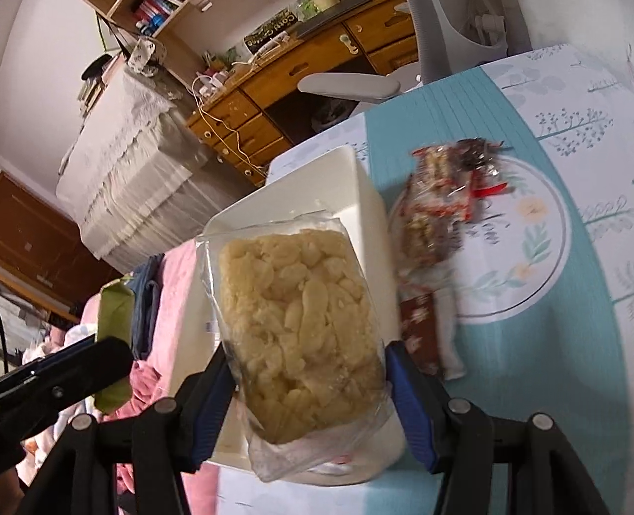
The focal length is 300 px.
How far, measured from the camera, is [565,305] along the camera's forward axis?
7.10 inches

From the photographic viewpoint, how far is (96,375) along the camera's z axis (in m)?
0.09

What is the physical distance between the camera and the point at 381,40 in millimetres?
836

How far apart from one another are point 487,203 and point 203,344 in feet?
1.15

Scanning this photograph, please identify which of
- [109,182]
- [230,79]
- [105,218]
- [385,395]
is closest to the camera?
[385,395]

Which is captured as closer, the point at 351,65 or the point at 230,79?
the point at 351,65

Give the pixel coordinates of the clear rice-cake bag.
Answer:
[300,327]

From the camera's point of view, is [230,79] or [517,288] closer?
[517,288]

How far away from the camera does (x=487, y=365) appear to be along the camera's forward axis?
0.20 meters

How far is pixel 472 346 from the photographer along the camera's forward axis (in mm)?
216

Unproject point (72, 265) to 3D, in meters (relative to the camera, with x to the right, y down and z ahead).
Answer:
(-2.561, 0.059, 2.415)

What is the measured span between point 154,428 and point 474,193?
0.32m

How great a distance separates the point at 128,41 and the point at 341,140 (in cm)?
134.7

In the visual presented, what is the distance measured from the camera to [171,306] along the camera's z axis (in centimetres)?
80.6

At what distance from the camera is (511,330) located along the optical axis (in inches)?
7.92

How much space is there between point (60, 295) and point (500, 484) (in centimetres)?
346.3

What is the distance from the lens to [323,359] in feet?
0.33

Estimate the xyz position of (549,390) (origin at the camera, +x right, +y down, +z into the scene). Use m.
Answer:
(0.174, 0.097, 0.159)
